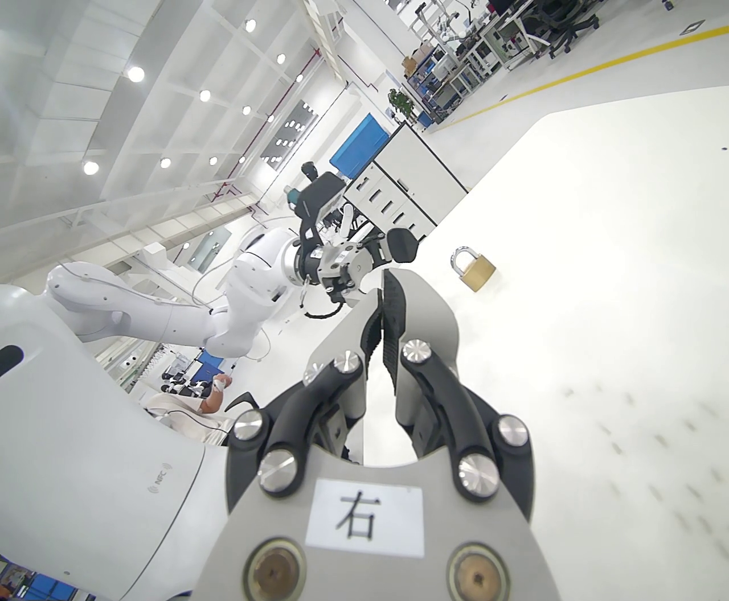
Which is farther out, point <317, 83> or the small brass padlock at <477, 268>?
point <317, 83>

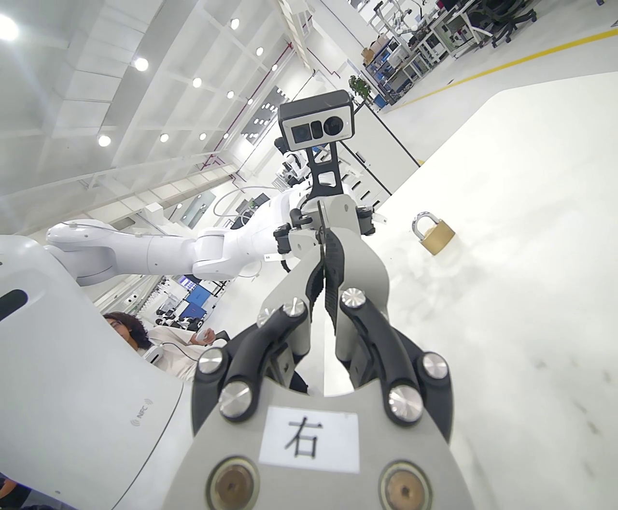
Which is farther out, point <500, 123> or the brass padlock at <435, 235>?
point <500, 123>

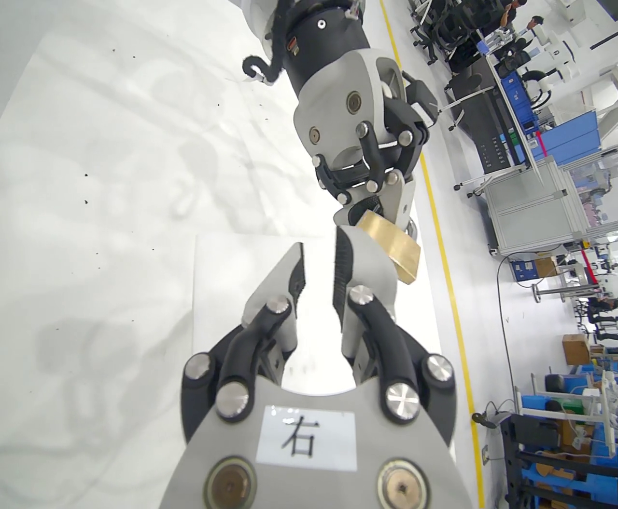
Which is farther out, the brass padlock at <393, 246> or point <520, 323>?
point <520, 323>

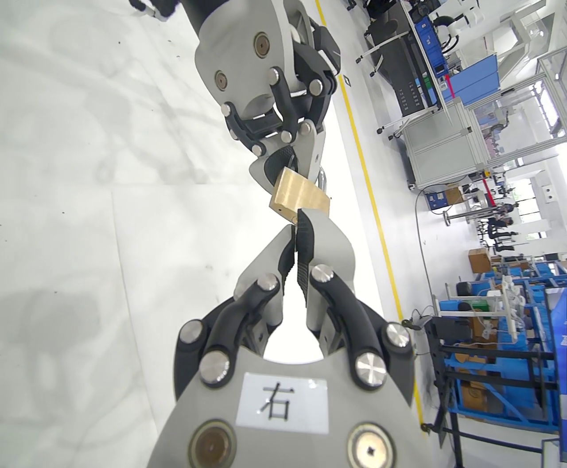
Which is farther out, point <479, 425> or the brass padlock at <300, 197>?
point <479, 425>

